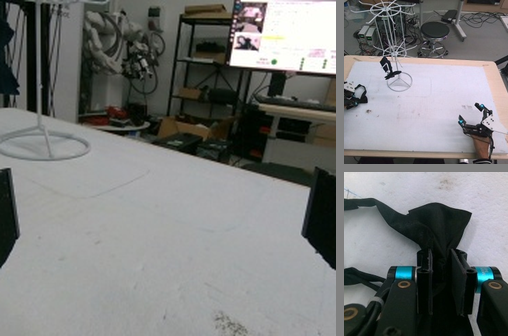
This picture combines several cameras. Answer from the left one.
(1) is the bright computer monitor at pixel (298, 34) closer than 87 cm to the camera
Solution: No
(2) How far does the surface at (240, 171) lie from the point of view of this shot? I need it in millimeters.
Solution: 442 mm
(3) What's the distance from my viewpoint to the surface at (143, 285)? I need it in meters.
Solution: 0.195 m
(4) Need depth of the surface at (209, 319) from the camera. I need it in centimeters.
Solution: 17.9 cm
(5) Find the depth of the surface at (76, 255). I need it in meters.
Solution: 0.210 m
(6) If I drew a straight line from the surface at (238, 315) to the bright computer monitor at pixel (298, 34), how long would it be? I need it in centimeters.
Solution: 167.4 cm
